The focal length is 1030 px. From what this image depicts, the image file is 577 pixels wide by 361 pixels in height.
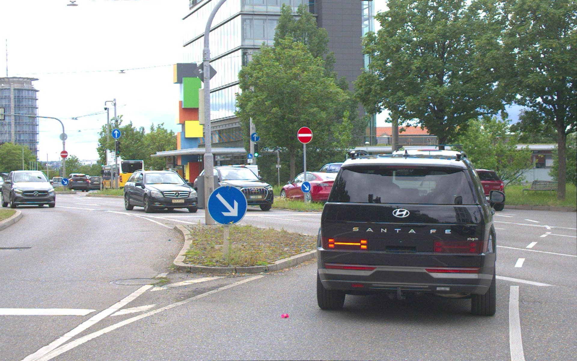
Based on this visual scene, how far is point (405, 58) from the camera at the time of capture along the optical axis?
43.5 m

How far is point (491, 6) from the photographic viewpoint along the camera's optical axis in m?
44.0

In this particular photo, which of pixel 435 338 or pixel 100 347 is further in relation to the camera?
pixel 435 338

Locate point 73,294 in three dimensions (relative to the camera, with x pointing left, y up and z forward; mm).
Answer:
(2731, -1504, 13205)

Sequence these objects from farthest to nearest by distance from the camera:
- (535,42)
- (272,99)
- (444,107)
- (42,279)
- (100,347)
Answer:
(272,99)
(444,107)
(535,42)
(42,279)
(100,347)

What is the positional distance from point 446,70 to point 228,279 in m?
29.3

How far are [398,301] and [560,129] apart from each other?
33198mm

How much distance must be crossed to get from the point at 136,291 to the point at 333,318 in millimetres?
3796

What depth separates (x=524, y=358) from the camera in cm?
898

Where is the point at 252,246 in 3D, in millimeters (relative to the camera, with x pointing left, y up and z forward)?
(645, -1290, 19291)

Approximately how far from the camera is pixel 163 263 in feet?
57.0

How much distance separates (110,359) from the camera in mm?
8687

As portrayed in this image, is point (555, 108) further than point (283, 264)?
Yes

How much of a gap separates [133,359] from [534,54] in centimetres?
3167

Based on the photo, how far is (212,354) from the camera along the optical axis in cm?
897

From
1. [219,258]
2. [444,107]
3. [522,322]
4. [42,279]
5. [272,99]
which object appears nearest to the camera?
[522,322]

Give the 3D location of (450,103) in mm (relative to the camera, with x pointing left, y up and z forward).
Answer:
(-7232, 3187, 45332)

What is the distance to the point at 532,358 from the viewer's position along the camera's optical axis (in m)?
9.14

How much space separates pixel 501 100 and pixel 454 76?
7.13ft

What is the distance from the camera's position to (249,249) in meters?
18.7

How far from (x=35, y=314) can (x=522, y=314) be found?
5526mm

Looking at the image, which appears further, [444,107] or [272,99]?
[272,99]

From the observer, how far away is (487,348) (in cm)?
950
